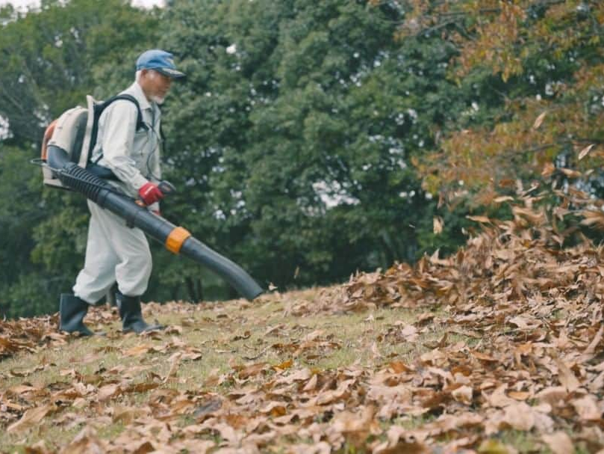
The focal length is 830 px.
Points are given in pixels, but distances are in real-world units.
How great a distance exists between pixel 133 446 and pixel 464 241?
2143cm

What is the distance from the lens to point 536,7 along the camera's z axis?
1734cm

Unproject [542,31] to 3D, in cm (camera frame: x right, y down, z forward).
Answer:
(425, -346, 1461)

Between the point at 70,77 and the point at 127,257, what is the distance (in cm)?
3141

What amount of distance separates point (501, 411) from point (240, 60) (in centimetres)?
2673

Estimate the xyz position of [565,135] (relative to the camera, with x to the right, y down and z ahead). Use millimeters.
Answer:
(5143, -1792, 16119)

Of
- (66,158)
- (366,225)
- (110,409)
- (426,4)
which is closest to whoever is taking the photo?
(110,409)

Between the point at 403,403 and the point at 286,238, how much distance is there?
76.1 feet

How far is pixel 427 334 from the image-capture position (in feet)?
18.9

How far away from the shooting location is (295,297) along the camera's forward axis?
35.5 ft

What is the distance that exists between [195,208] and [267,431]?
27.4 m

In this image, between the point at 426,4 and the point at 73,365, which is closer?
the point at 73,365

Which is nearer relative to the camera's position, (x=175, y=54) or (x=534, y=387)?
(x=534, y=387)

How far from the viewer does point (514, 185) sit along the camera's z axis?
28.2 feet

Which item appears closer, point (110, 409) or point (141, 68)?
point (110, 409)

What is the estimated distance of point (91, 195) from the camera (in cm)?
726

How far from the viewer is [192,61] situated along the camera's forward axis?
2853 centimetres

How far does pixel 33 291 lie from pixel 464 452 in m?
33.4

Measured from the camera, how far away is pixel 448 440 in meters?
3.21

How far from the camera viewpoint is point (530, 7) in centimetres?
1507

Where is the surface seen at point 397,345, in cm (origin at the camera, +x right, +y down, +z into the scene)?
(63, 78, 542)

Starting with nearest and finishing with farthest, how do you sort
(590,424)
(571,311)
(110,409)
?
(590,424) → (110,409) → (571,311)

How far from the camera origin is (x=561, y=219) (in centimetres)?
758
